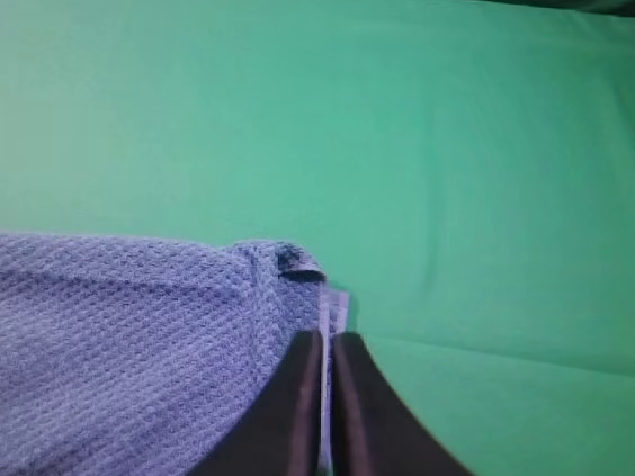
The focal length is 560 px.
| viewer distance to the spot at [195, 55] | 525 mm |
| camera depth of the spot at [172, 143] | 485 mm |
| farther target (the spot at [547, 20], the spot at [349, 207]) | the spot at [547, 20] |
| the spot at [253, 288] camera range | 396 mm |
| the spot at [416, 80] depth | 511 mm |
